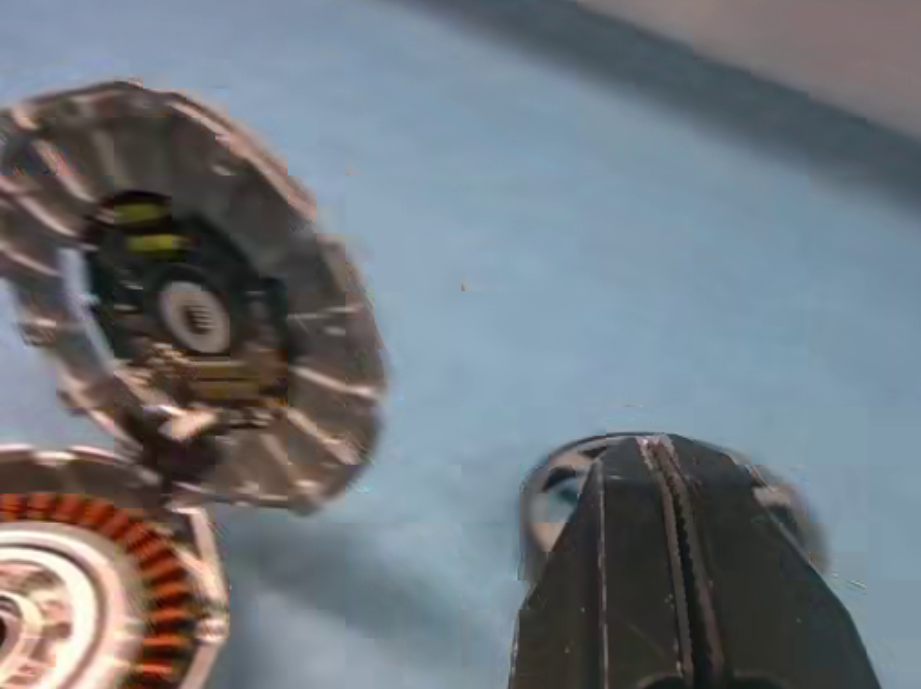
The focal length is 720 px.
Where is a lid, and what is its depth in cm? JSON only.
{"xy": [205, 324], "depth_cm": 14.5}
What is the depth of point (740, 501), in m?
0.079
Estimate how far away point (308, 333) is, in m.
0.136
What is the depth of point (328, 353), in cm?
13.6
